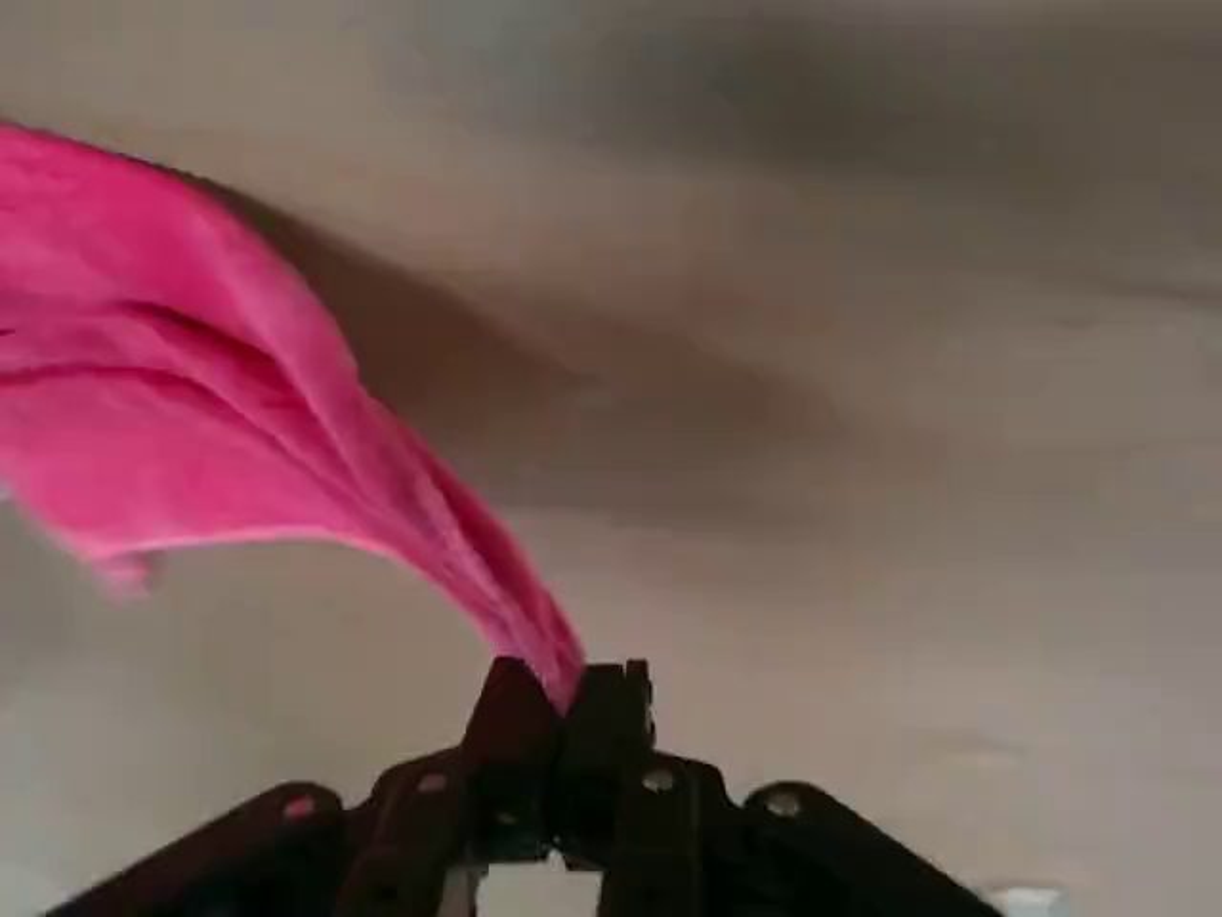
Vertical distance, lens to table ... 22.2 centimeters
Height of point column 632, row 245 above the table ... 0.0 centimeters
